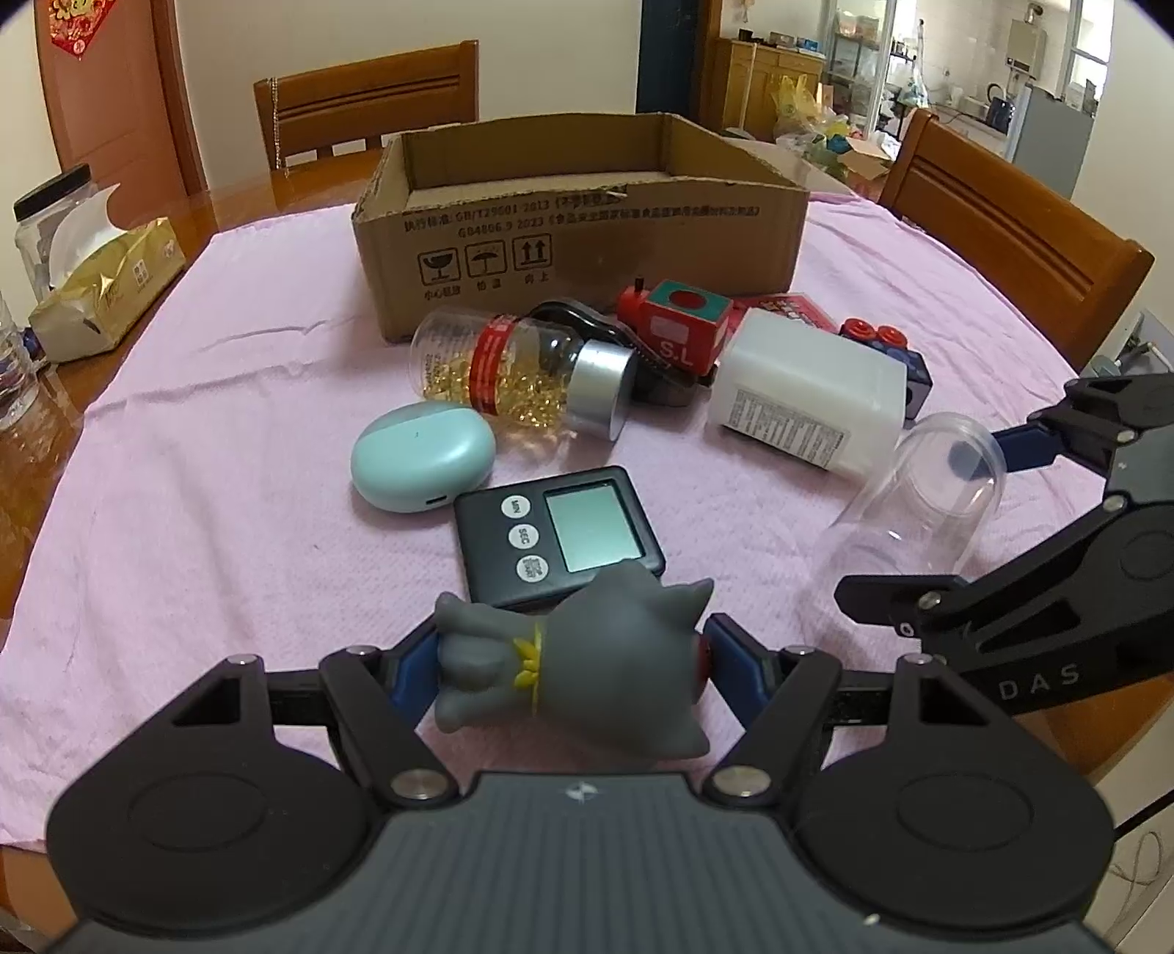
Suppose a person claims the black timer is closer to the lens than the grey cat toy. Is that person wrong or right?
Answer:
wrong
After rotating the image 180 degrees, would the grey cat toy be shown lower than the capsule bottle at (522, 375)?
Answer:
no
